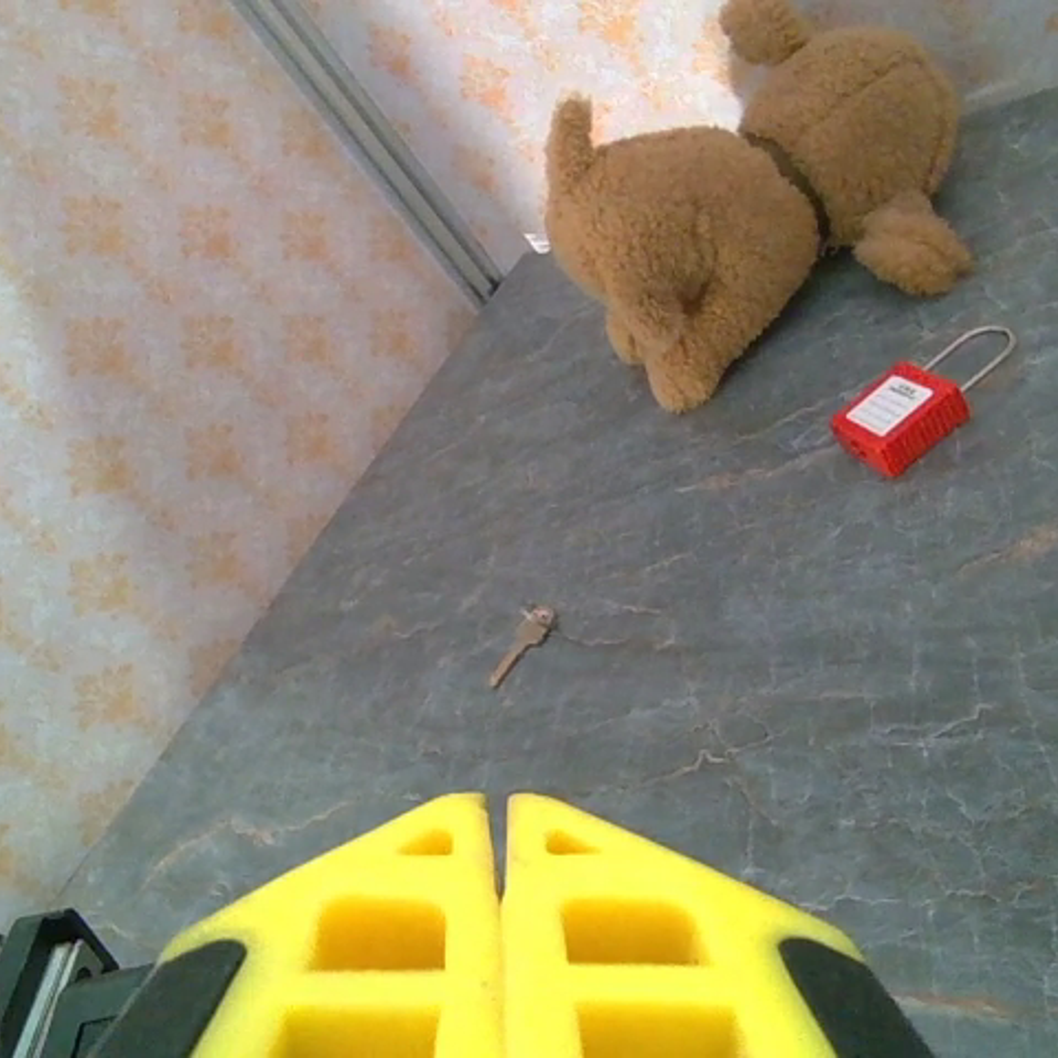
[request] To stack the brown teddy bear at (691, 230) on top of the lock at (911, 406), which way across the picture must the brown teddy bear at (691, 230) be moved, left or right? Return JSON.
[reply] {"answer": "right"}
[request] To slide the brown teddy bear at (691, 230) toward the lock at (911, 406), which way do I push it, right or left, from the camera's view? Return JSON.
[reply] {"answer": "right"}
